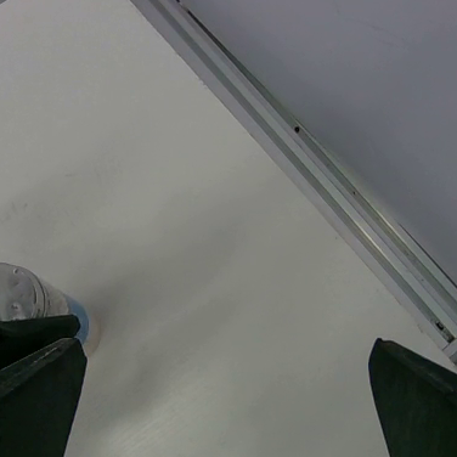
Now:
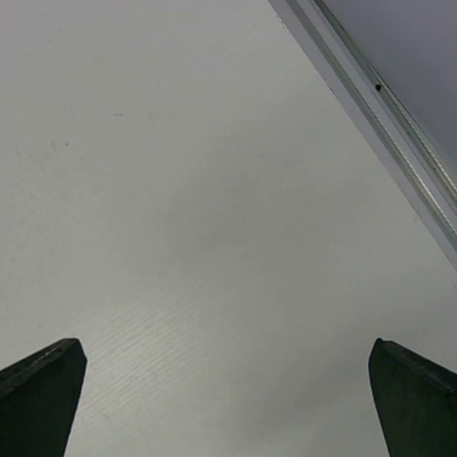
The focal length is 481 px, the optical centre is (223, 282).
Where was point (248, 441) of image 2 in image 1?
[209, 452]
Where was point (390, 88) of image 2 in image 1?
[306, 128]
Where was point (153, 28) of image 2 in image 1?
[95, 101]
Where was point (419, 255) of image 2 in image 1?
[344, 268]
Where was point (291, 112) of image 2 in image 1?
[219, 158]
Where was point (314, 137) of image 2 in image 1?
[241, 177]
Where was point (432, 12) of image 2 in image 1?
[323, 65]
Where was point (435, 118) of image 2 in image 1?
[346, 150]
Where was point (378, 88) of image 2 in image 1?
[297, 130]
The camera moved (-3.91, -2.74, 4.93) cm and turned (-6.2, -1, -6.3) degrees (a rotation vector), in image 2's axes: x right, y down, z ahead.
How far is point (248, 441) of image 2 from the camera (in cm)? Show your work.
In image 1: (209, 452)
Lens distortion: small
Corrected for the turn = (209, 452) rotated by (6.2, 1, 6.3) degrees = (203, 393)
Disparity in y = 393 - 441 = -48 px
Pixels from centre = 393 - 282 = 111 px
Depth = (focal length × move down - pixels from centre × move ahead) / disparity = (481 × (-2.74) - 111 × 4.93) / (-48) = (-1317.94 - 547.23) / (-48) = -1865.17 / (-48) = 38.9 cm
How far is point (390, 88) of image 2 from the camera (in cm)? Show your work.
In image 1: (306, 128)
Lens distortion: small
Corrected for the turn = (306, 128) rotated by (6.2, 1, 6.3) degrees = (338, 79)
Disparity in x = 338 - 390 = -52 px
Pixels from centre = 338 - 223 = 115 px
Depth = (focal length × move right - pixels from centre × move ahead) / disparity = (481 × (-3.91) - 115 × 4.93) / (-52) = (-1880.71 - 566.95) / (-52) = -2447.66 / (-52) = 47.1 cm
